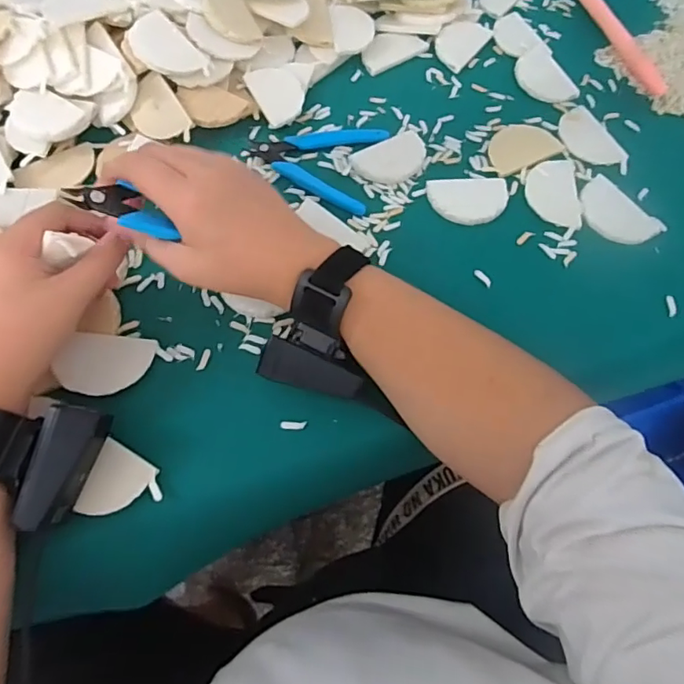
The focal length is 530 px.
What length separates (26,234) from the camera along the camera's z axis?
323mm

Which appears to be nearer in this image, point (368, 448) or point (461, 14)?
point (368, 448)

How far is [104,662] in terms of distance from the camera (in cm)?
49.5

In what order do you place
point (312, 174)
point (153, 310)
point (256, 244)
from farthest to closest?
1. point (312, 174)
2. point (153, 310)
3. point (256, 244)

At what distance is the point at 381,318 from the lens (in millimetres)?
337

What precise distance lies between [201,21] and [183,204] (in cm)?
27.3

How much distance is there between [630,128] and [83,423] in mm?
506

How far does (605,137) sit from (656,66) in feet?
0.35

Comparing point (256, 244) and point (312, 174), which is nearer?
point (256, 244)

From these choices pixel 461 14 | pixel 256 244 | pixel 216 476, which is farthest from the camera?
pixel 461 14

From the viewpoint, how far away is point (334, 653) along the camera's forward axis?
12.14 inches

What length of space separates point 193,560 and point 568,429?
0.25 m

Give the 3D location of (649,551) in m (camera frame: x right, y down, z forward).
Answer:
(0.141, 0.094, 0.251)

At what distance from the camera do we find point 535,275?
40.9cm

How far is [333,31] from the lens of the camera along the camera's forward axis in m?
0.49

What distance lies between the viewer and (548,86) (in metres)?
0.47

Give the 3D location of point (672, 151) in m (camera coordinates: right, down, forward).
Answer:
(0.301, -0.174, 0.448)

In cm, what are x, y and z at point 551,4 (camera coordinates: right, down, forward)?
(22.8, -36.7, 51.9)

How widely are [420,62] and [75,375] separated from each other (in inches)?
16.39

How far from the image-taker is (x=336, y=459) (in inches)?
14.76

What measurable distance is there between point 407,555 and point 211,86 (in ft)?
1.54

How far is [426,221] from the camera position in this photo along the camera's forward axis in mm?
426

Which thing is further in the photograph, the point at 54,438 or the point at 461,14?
the point at 461,14
